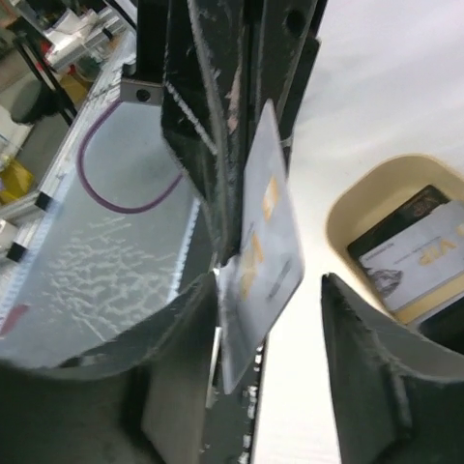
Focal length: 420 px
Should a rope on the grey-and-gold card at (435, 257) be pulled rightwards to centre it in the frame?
No.

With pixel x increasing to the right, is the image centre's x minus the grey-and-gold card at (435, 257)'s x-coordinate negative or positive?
Negative.

